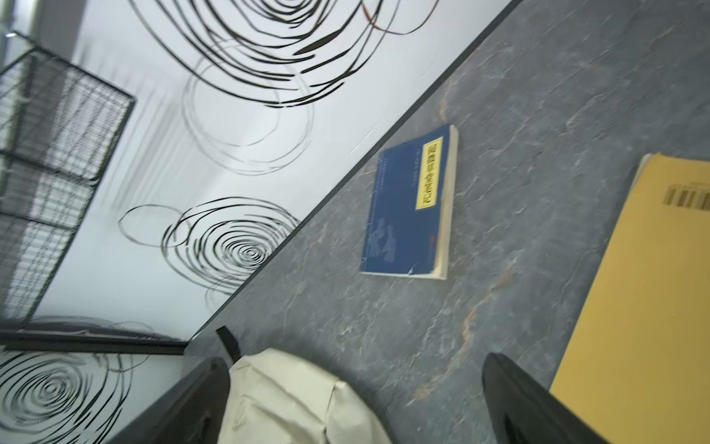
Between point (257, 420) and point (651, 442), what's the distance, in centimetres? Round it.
42
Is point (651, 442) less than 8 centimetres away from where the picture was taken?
Nope.
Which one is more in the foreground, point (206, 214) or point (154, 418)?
point (154, 418)
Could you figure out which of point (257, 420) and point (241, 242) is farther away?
point (241, 242)
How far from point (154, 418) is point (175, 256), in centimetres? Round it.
64
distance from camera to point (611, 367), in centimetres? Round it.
20
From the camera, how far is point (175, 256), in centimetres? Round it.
60
